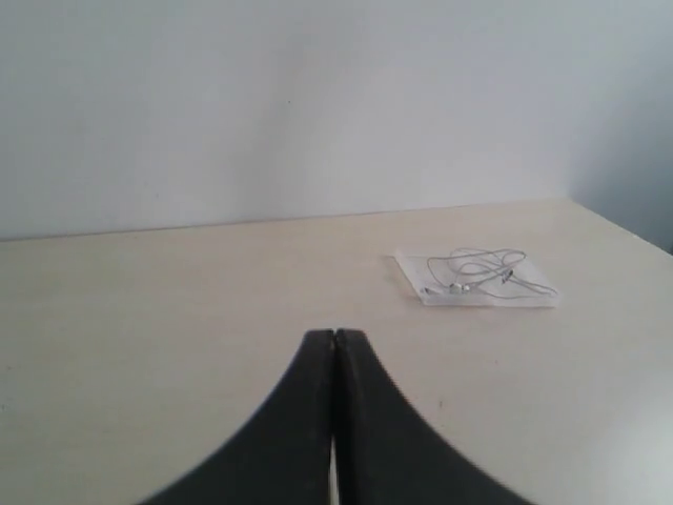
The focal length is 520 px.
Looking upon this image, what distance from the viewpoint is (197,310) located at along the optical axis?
20.61 inches

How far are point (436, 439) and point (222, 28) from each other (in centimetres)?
55.8

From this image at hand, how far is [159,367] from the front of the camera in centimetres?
44.7

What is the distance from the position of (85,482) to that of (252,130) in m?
0.41

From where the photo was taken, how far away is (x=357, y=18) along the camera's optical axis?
2.065ft

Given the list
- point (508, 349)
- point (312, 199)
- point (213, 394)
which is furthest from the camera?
point (312, 199)

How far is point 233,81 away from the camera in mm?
592

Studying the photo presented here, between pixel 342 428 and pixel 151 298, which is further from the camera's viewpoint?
pixel 151 298

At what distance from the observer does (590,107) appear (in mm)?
943

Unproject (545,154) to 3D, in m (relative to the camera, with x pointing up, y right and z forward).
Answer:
(0.136, 0.382, 0.946)

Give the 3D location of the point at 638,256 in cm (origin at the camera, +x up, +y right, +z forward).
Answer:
(-4.5, 49.8, 85.7)

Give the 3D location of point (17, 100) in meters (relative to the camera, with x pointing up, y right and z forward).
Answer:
(0.122, -0.301, 0.497)

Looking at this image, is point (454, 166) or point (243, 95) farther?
point (454, 166)

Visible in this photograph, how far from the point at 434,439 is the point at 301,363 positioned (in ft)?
0.10

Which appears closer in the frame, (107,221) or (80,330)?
(80,330)

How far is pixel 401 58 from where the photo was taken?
690 millimetres

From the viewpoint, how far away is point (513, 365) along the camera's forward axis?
21.32 inches

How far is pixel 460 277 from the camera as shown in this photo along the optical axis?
68.5cm

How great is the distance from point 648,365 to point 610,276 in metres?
0.21

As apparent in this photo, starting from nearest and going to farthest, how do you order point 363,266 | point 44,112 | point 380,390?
point 380,390
point 44,112
point 363,266

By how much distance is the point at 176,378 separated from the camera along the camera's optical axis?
1.441 ft

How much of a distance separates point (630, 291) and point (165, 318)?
626 millimetres

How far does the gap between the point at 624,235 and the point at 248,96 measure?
0.71 m
